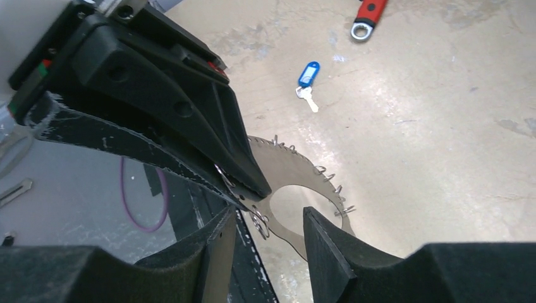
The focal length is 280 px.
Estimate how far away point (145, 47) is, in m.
0.117
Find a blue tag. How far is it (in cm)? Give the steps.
Pixel: (311, 69)
Edge pixels: (302, 86), (315, 61)
Size in pixels = √((315 - 302)² + (86 - 61)²) = 28 px
Physical size ≈ 4.7 cm
Depth = focal length · physical size / size in pixels = 280 · 4.7 / 28 = 47.0 cm
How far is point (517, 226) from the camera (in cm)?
31.5
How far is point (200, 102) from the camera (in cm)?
16.7
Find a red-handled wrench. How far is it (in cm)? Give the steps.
Pixel: (363, 19)
Edge pixels: (357, 13), (377, 22)
Size in pixels = √((377 - 357)² + (22 - 13)²) = 22 px
Physical size ≈ 3.4 cm
Depth = focal length · physical size / size in pixels = 280 · 3.4 / 22 = 43.3 cm
